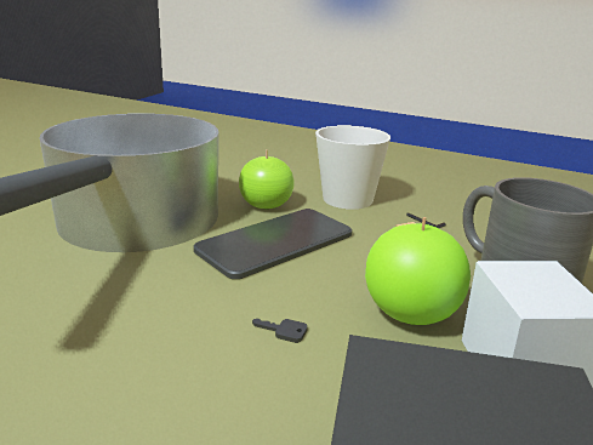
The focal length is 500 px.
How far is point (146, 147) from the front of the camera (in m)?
0.602

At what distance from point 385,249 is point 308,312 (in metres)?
0.081

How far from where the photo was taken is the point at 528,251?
1.238 feet

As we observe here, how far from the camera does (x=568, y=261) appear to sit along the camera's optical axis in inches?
14.69

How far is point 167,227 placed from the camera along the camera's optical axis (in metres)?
0.482

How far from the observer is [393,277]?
356mm

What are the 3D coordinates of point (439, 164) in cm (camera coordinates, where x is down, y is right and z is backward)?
(-9.1, 22.2, -76.9)

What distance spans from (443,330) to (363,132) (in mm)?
310

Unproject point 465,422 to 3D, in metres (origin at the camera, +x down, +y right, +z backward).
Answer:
(0.080, 0.068, -0.203)

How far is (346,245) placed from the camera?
0.506m

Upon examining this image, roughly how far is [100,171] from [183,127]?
18.4cm

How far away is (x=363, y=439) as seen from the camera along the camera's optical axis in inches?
7.67

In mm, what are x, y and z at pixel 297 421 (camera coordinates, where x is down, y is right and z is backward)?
(115, 1, -299)

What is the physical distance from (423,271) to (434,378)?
0.130 m

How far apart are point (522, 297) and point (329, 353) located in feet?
0.437

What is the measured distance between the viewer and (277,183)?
1.811ft

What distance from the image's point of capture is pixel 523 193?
0.433 m
